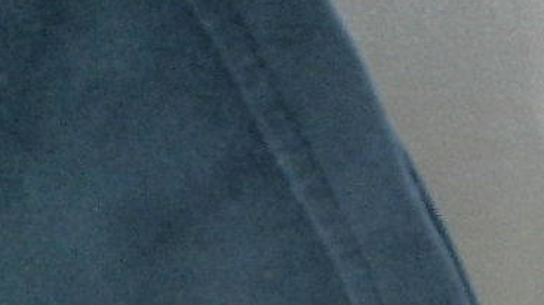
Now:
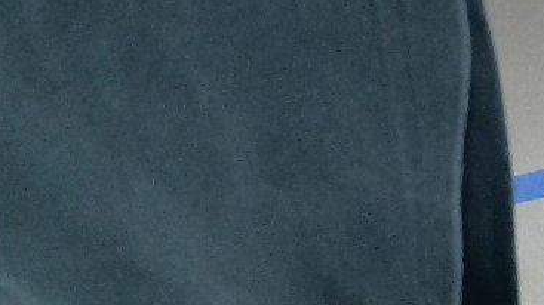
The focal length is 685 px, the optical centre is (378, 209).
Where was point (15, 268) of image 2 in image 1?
out of view
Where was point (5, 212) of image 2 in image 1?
out of view
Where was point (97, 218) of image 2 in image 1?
out of view
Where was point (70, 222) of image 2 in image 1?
out of view
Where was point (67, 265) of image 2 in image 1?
out of view
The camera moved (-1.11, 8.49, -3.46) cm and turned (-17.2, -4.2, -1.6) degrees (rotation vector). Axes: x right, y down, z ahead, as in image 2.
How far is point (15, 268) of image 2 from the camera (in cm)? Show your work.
Match in image 1: out of view, so can't triangulate
Depth ≈ 20.9 cm
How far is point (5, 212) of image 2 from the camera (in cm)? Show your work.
Match in image 1: out of view, so can't triangulate
Depth ≈ 20.8 cm
